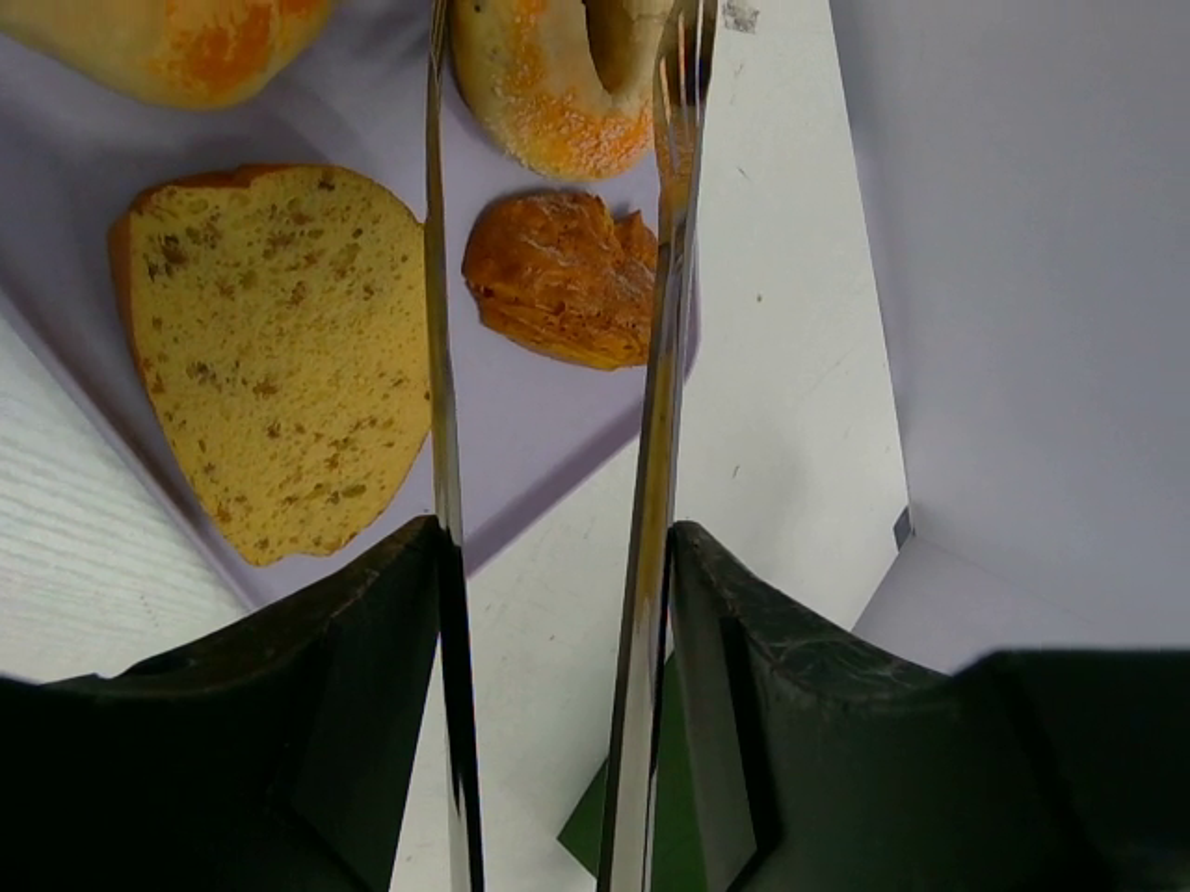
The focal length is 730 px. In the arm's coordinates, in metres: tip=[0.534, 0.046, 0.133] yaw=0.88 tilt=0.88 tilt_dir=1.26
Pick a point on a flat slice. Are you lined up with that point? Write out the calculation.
Flat slice: at (279, 354)
Going straight down, the gripper lands at: (330, 398)
Gap right in the image: about -0.011 m
Gap up in the image: about 0.018 m
Image right, in the arm's axes = (cos(yaw), sin(yaw)) = (cos(0.88), sin(0.88)) = (0.637, 0.771)
Image up, in the arm's axes = (-sin(yaw), cos(yaw)) = (-0.771, 0.637)
Move = gap right * image right + gap up * image up = -0.011 * (0.637, 0.771) + 0.018 * (-0.771, 0.637) = (-0.021, 0.003) m
Target = tip + move = (0.534, 0.046) + (-0.021, 0.003) = (0.513, 0.049) m
Length of the move = sqrt((-0.021)^2 + 0.003^2) = 0.021 m
Lined up (within 0.02 m)? 0.021 >= 0.02, so no
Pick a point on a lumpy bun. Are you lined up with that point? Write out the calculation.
Lumpy bun: at (558, 279)
Going straight down, the gripper lands at: (330, 398)
Gap right in the image: about 0.086 m
Gap up in the image: about 0.010 m
Image right, in the arm's axes = (cos(yaw), sin(yaw)) = (cos(0.88), sin(0.88)) = (0.637, 0.771)
Image up, in the arm's axes = (-sin(yaw), cos(yaw)) = (-0.771, 0.637)
Move = gap right * image right + gap up * image up = 0.086 * (0.637, 0.771) + 0.010 * (-0.771, 0.637) = (0.047, 0.073) m
Target = tip + move = (0.534, 0.046) + (0.047, 0.073) = (0.581, 0.119) m
Length of the move = sqrt(0.047^2 + 0.073^2) = 0.087 m
Lined up (within 0.02 m)? 0.087 >= 0.02, so no
